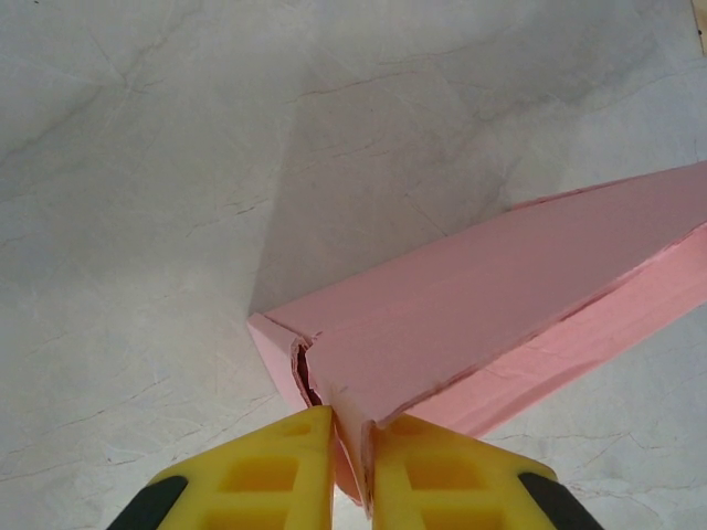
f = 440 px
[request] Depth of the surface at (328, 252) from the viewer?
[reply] 20.7cm
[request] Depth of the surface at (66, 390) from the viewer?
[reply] 17.1cm
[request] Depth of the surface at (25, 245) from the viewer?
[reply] 16.9cm
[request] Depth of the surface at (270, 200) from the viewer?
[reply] 19.9cm
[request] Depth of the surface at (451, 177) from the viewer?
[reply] 22.9cm
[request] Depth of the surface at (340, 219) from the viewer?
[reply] 20.9cm
